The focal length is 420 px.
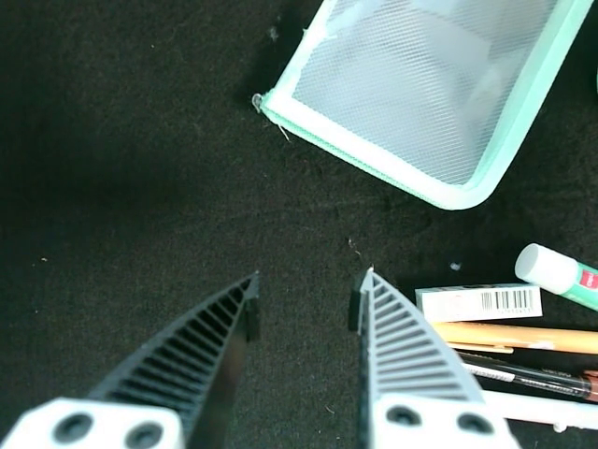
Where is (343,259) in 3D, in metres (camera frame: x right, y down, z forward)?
(0.028, 0.021, 0.221)

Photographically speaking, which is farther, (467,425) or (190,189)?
(190,189)

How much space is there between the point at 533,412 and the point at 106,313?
0.223 m

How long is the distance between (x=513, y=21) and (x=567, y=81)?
0.042 meters

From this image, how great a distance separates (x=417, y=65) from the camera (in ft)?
0.713

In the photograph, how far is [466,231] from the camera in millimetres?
220

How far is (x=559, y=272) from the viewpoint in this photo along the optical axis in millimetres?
205

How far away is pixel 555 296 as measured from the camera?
220 mm

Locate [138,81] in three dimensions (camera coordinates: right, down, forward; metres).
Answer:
(-0.077, -0.070, 0.219)

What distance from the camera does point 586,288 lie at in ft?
0.675

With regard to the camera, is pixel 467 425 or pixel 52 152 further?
pixel 52 152

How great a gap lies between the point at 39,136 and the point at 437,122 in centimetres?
20.5

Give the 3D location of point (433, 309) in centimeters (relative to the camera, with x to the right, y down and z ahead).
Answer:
(7.2, 4.5, 21.3)

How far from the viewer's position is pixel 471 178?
0.215 metres

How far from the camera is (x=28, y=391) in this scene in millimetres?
225

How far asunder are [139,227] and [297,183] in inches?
3.35

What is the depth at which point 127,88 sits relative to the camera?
0.219 meters

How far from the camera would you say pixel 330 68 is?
8.53 inches

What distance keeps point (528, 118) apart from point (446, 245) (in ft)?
0.238

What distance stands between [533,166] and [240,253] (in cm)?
15.7
